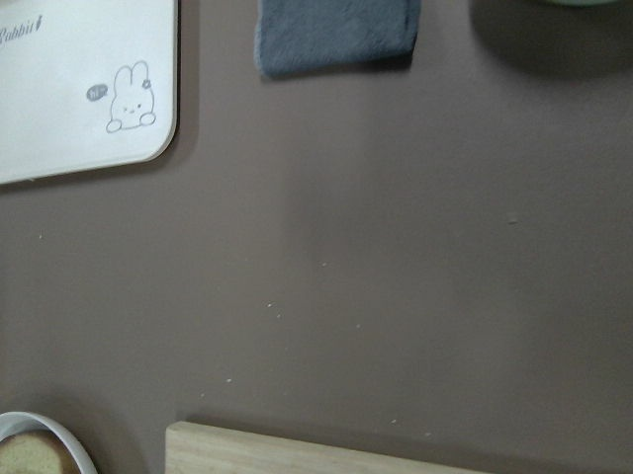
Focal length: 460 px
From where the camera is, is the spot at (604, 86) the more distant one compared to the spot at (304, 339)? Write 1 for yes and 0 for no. 0
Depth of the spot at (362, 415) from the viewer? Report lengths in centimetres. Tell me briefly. Roughly 31.4cm from the viewpoint.
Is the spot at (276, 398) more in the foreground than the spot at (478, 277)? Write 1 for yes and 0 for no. 0
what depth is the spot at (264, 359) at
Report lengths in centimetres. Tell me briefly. It's 34.8cm away.
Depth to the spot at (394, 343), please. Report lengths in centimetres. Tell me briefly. Looks like 30.9cm.
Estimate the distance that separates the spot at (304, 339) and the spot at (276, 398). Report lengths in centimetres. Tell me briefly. About 5.0cm, straight-line.
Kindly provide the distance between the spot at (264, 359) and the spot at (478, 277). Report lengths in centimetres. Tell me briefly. Just about 16.8cm.
